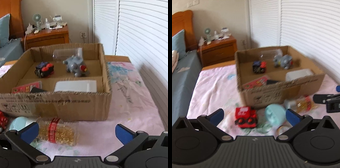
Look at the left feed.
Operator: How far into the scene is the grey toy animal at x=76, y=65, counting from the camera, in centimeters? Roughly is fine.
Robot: about 29 centimeters
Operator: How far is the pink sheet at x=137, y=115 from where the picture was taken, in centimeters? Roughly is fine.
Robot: about 23 centimeters
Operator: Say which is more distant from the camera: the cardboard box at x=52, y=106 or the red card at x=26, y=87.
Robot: the red card
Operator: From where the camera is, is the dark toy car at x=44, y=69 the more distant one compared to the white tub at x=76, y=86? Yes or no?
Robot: yes
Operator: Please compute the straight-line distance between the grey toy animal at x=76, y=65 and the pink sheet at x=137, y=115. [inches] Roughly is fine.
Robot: about 7 inches
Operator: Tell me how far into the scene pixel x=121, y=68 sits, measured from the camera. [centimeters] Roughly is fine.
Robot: about 38 centimeters
